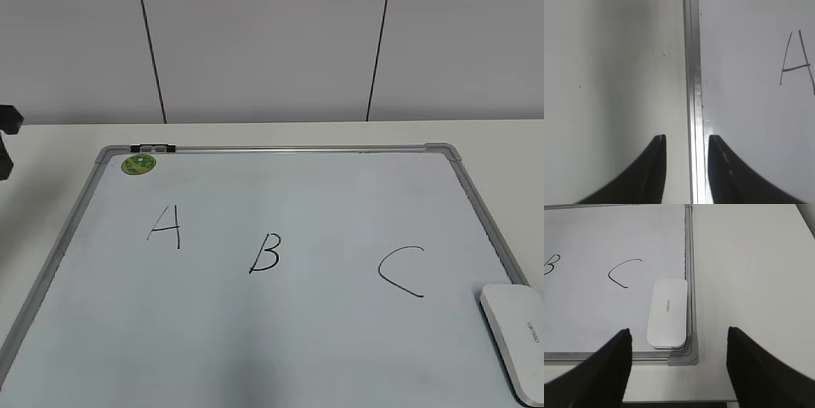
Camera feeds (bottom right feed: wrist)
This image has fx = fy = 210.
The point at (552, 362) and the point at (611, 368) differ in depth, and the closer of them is the point at (611, 368).
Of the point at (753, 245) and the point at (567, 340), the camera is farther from the point at (753, 245).
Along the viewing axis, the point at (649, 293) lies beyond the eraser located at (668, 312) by 5.3 cm.
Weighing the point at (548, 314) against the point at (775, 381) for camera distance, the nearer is the point at (775, 381).
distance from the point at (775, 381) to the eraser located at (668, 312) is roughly 28.4 cm
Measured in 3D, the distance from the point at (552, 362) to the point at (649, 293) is 19.4 cm.
